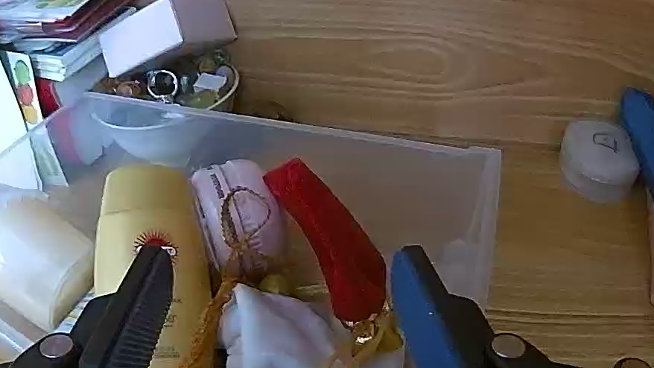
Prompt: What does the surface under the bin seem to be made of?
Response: It seems to be made of wood or a wood-grain laminate.

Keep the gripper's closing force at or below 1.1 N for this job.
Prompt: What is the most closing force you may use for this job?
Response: 1.1 N

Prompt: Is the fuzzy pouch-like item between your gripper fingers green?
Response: No, it's red.

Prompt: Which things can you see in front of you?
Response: Plastic bin, bottle, fuzzy item, cord, white cloth, round containers, bowl of trinkets, books or papers.

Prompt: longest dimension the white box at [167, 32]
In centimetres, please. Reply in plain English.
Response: End to end, the white box at [167, 32] spans about 9.8 centimetres.

